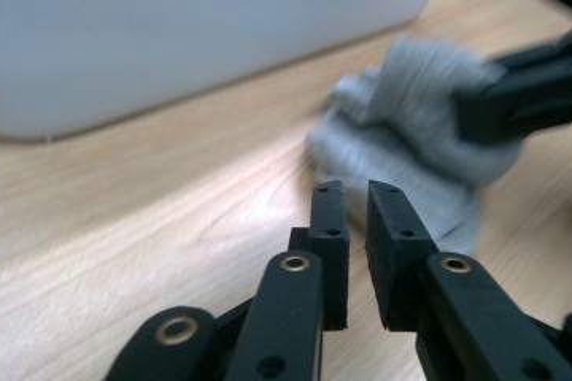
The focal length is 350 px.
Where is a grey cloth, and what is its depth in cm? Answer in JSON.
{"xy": [385, 138], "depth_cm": 15.5}
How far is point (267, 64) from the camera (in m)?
0.182
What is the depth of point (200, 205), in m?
0.132
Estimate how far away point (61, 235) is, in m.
0.112
